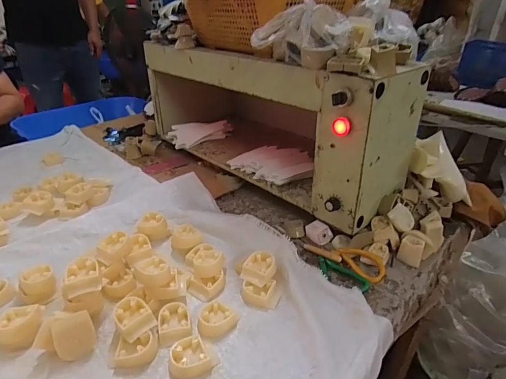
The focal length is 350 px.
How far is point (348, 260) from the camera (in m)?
0.598
